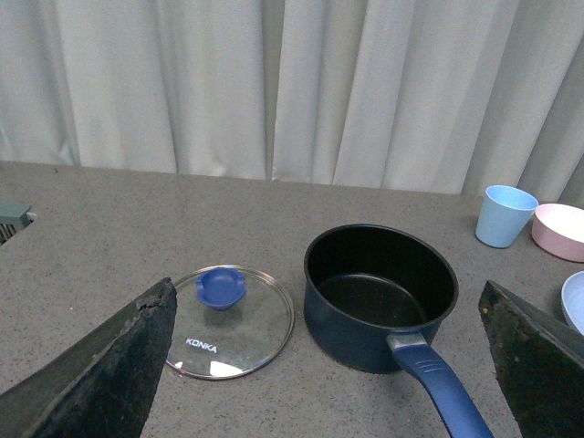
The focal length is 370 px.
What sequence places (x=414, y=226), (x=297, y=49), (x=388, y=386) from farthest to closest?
(x=414, y=226) → (x=297, y=49) → (x=388, y=386)

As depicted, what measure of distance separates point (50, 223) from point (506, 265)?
2.373 feet

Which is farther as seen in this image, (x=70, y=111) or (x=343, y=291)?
(x=70, y=111)

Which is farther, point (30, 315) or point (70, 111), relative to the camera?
point (70, 111)

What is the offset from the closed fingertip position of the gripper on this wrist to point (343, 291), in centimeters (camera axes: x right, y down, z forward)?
(5.9, 6.9, 38.1)

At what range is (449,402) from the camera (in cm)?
25.6

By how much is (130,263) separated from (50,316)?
0.380ft

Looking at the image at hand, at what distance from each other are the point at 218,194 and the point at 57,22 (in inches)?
15.29

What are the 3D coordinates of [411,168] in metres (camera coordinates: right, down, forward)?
(0.235, -0.112, 0.716)

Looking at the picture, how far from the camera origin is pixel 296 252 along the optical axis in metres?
0.553

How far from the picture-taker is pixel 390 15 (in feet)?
1.819

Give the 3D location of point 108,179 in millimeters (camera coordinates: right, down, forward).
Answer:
(-358, -90, 708)

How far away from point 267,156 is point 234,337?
1.346 ft

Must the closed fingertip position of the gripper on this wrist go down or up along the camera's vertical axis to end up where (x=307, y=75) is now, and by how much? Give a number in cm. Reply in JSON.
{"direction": "up", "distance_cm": 27.1}

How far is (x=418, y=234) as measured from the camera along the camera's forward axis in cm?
61.7

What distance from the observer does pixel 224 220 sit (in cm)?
61.4

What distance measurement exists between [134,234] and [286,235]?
23.9cm

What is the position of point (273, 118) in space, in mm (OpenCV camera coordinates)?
(-34, -200, 681)

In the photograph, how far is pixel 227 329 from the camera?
1.383ft

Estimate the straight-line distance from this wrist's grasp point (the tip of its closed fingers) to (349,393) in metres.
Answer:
0.308

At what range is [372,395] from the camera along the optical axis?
36.5 centimetres

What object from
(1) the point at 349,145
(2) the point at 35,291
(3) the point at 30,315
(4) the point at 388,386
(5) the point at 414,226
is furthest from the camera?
(1) the point at 349,145

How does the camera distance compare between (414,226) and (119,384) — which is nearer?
(119,384)

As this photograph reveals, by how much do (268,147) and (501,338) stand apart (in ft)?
2.163

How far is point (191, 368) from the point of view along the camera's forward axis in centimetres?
37.5

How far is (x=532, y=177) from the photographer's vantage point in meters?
0.738

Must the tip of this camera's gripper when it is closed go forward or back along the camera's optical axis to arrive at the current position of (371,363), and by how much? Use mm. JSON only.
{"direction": "forward", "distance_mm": 271}
